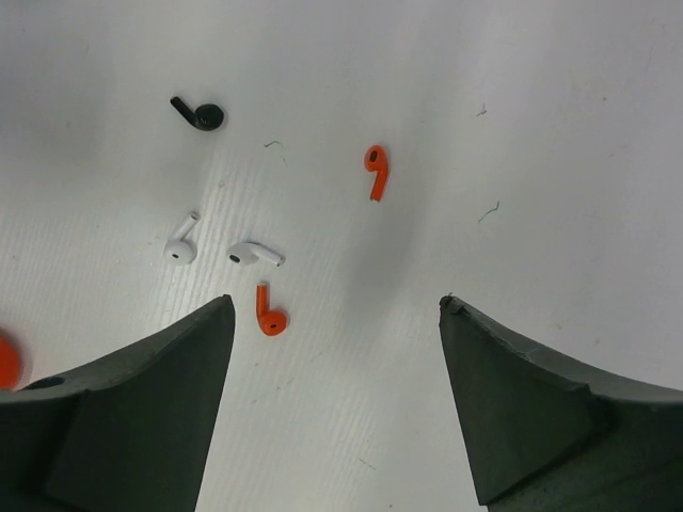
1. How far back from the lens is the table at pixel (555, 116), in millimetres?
243 millimetres
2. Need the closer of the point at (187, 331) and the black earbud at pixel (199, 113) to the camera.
the point at (187, 331)
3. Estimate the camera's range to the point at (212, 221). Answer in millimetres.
253 millimetres
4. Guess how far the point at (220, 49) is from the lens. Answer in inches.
9.5 inches
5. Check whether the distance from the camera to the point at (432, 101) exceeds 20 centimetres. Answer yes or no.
yes
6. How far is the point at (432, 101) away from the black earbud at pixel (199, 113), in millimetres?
136 millimetres
